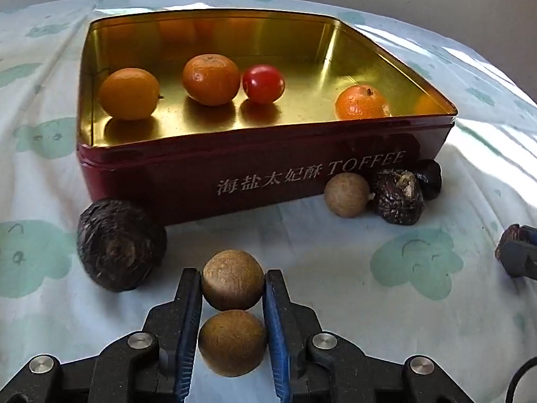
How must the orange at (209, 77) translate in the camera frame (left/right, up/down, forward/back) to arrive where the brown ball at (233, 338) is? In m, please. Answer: right 0.015, then down 0.125, then back 0.113
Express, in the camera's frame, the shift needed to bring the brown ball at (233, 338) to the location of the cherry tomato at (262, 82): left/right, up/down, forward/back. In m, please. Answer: right 0.021, then up 0.126, then forward 0.124
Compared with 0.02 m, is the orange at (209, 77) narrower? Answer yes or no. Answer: no
